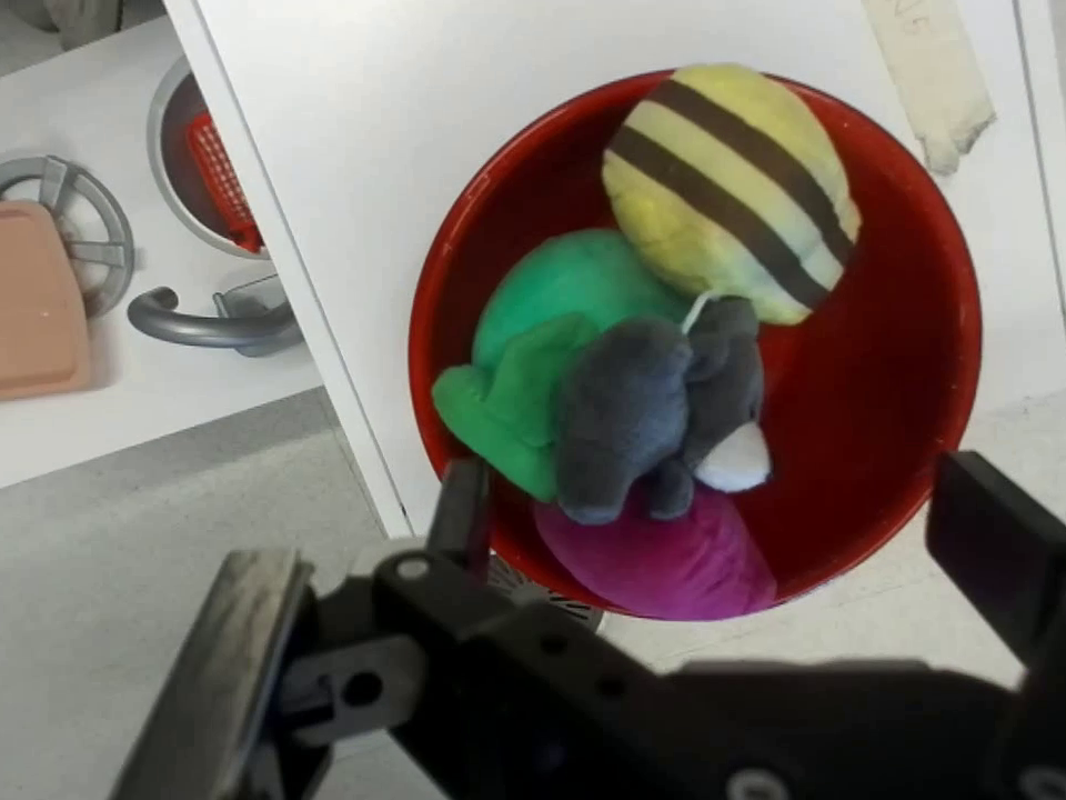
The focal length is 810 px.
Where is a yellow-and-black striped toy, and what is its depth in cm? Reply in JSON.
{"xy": [733, 190], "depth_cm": 17.2}
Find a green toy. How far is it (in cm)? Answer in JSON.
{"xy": [569, 289], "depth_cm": 22.1}
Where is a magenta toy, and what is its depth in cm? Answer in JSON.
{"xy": [673, 557], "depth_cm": 21.7}
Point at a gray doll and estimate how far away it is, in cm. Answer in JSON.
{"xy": [623, 410], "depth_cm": 18.9}
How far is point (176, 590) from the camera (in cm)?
127.5
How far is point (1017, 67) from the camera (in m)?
0.248
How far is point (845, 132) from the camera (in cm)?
20.8
